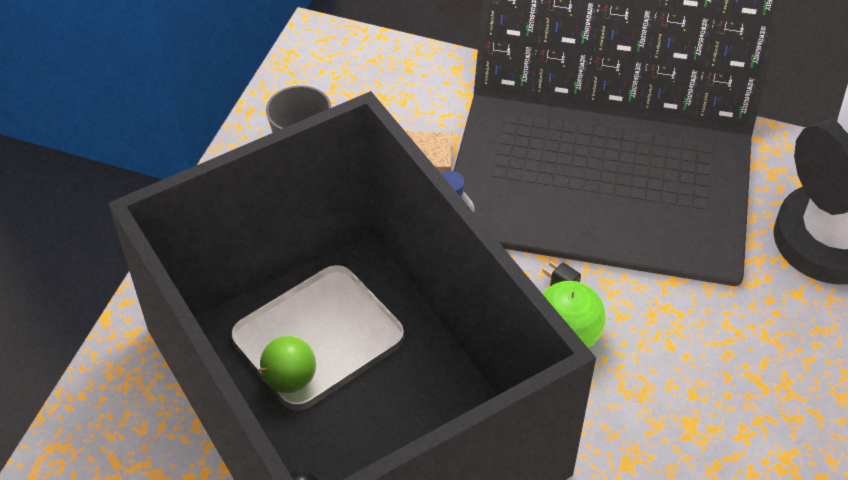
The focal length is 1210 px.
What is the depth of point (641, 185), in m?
1.487
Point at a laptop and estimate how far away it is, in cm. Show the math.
Position in the image: (619, 130)
Edge pixels: (472, 100), (750, 142)
Apparent size = √((750 − 472)² + (142 − 100)²) = 281 px
Physical size ≈ 35.7 cm
Distance = focal length × physical size / apparent size = 1210 × 35.7 / 281 = 153.7 cm
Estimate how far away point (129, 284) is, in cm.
140.9
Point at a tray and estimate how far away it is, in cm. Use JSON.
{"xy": [328, 328], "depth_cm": 136.2}
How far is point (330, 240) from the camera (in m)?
1.416
